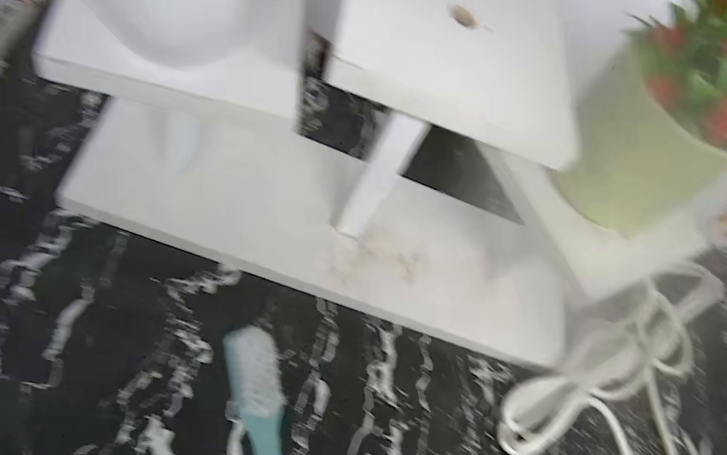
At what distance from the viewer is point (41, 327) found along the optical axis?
1.262 feet

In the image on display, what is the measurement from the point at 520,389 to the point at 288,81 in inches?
11.99

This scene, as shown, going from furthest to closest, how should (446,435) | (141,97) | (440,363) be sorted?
(440,363)
(446,435)
(141,97)

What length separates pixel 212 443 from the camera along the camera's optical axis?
382 millimetres

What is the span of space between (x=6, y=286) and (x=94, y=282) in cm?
5.7

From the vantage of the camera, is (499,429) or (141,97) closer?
(141,97)

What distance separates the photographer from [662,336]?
0.547 metres

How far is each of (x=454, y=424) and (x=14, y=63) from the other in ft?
1.577

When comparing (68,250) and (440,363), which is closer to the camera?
(68,250)

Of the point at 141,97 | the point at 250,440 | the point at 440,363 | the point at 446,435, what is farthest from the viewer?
the point at 440,363

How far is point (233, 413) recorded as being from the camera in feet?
1.300

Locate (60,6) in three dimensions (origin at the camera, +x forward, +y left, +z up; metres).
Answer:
(0.330, 0.175, 0.118)

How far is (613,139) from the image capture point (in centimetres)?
35.7

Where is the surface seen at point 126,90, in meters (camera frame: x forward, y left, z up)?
(0.334, 0.141, 0.074)

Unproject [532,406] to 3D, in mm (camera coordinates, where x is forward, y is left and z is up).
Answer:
(470, -150, -150)

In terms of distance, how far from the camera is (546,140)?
1.059ft

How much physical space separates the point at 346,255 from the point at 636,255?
9.22 inches

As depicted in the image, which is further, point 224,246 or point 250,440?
point 224,246

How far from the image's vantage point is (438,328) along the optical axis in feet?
1.585

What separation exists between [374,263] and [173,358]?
188 millimetres

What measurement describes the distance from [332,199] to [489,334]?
0.188m

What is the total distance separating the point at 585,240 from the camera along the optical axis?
1.268 ft

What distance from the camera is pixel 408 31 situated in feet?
1.052
